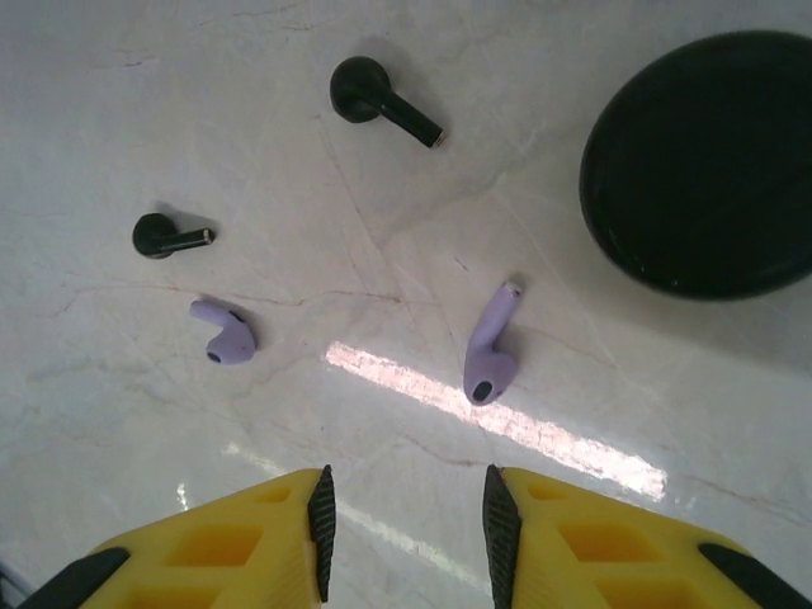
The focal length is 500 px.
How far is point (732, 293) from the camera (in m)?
0.095
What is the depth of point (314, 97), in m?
0.144
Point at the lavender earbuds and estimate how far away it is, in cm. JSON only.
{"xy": [490, 350], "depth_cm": 13.3}
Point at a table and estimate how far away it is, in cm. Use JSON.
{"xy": [152, 78], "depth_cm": 17.0}
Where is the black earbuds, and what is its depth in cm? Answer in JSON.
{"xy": [381, 102], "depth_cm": 12.3}
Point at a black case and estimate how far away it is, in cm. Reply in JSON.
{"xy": [711, 165], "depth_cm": 8.9}
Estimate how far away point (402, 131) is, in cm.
13.4
